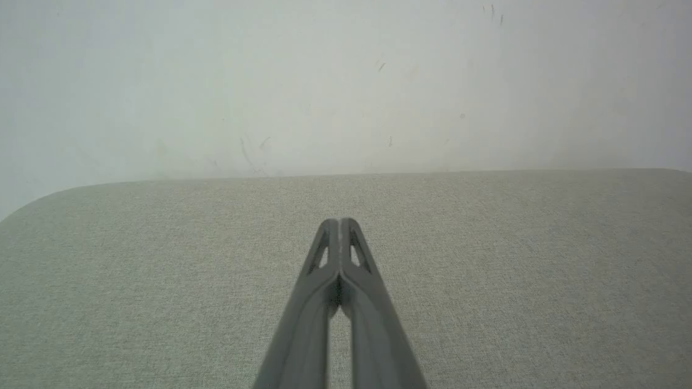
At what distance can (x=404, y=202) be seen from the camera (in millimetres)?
361

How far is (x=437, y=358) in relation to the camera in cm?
20.5

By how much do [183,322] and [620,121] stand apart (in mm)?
778

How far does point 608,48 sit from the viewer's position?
0.481 metres

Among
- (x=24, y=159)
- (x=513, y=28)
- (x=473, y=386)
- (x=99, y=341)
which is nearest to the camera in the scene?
(x=473, y=386)

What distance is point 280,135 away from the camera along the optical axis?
1.754 feet

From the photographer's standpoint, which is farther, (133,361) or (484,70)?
(484,70)

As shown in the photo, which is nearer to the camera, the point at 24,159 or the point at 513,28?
the point at 513,28

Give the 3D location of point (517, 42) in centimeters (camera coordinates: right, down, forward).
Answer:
(27.7, -24.6, 46.8)

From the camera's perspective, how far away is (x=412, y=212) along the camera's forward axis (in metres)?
0.343

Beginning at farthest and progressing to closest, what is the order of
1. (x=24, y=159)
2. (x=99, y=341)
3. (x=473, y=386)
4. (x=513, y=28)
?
1. (x=24, y=159)
2. (x=513, y=28)
3. (x=99, y=341)
4. (x=473, y=386)

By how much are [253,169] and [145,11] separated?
11.33 inches

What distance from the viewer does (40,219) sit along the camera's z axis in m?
0.362

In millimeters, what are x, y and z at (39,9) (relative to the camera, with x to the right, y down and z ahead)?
(-436, -262, 398)

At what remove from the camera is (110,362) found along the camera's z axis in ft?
0.676

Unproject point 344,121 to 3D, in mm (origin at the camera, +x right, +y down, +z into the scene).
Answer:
(-2, -128, 527)

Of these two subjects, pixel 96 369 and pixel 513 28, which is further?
pixel 513 28

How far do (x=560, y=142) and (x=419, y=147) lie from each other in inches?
11.20

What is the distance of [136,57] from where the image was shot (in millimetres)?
445

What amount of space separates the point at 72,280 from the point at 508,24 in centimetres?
63.4

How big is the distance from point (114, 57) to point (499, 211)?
58.2 cm

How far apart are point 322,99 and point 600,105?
1.705 ft

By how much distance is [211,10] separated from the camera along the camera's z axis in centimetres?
41.6
